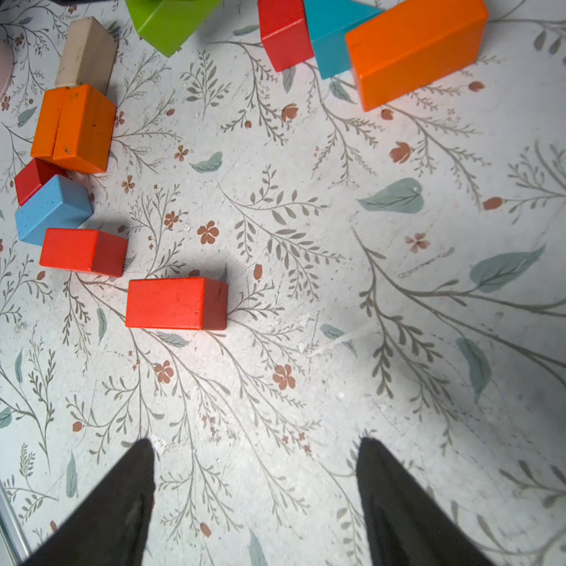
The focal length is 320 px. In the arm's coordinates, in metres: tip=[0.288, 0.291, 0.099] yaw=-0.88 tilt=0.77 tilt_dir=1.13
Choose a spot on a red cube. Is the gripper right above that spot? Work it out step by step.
Red cube: at (39, 171)
Going straight down, the gripper lands at: (323, 411)
Gap right in the image ≈ -0.227 m
Gap up in the image ≈ 0.167 m
Image right, in the arm's axes = (cos(yaw), sin(yaw)) = (cos(-0.88), sin(-0.88)) = (0.637, -0.771)
Image up, in the arm's axes = (-sin(yaw), cos(yaw)) = (0.771, 0.637)
Move = gap right × image right + gap up × image up = -0.227 × (0.637, -0.771) + 0.167 × (0.771, 0.637) = (-0.016, 0.281) m
Target = tip + move = (0.288, 0.291) + (-0.016, 0.281) = (0.272, 0.572) m
Distance to move = √((-0.016)² + 0.281²) = 0.281 m
Lined up (within 0.02 m)? 0.281 ≥ 0.02, so no
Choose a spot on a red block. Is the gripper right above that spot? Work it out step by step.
Red block: at (165, 303)
Going straight down, the gripper lands at: (323, 411)
Gap right in the image ≈ -0.088 m
Gap up in the image ≈ 0.056 m
Image right, in the arm's axes = (cos(yaw), sin(yaw)) = (cos(-0.88), sin(-0.88)) = (0.637, -0.771)
Image up, in the arm's axes = (-sin(yaw), cos(yaw)) = (0.771, 0.637)
Move = gap right × image right + gap up × image up = -0.088 × (0.637, -0.771) + 0.056 × (0.771, 0.637) = (-0.013, 0.104) m
Target = tip + move = (0.288, 0.291) + (-0.013, 0.104) = (0.275, 0.395) m
Distance to move = √((-0.013)² + 0.104²) = 0.105 m
Lined up (within 0.02 m)? 0.105 ≥ 0.02, so no
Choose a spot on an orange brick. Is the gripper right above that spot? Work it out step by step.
Orange brick: at (89, 111)
Going straight down, the gripper lands at: (323, 411)
Gap right in the image ≈ -0.177 m
Gap up in the image ≈ 0.208 m
Image right, in the arm's axes = (cos(yaw), sin(yaw)) = (cos(-0.88), sin(-0.88)) = (0.637, -0.771)
Image up, in the arm's axes = (-sin(yaw), cos(yaw)) = (0.771, 0.637)
Move = gap right × image right + gap up × image up = -0.177 × (0.637, -0.771) + 0.208 × (0.771, 0.637) = (0.048, 0.269) m
Target = tip + move = (0.288, 0.291) + (0.048, 0.269) = (0.336, 0.560) m
Distance to move = √(0.048² + 0.269²) = 0.273 m
Lined up (within 0.02 m)? 0.273 ≥ 0.02, so no
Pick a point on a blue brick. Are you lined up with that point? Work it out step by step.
Blue brick: at (58, 207)
Going straight down, the gripper lands at: (323, 411)
Gap right in the image ≈ -0.199 m
Gap up in the image ≈ 0.134 m
Image right, in the arm's axes = (cos(yaw), sin(yaw)) = (cos(-0.88), sin(-0.88)) = (0.637, -0.771)
Image up, in the arm's axes = (-sin(yaw), cos(yaw)) = (0.771, 0.637)
Move = gap right × image right + gap up × image up = -0.199 × (0.637, -0.771) + 0.134 × (0.771, 0.637) = (-0.023, 0.239) m
Target = tip + move = (0.288, 0.291) + (-0.023, 0.239) = (0.265, 0.530) m
Distance to move = √((-0.023)² + 0.239²) = 0.240 m
Lined up (within 0.02 m)? 0.240 ≥ 0.02, so no
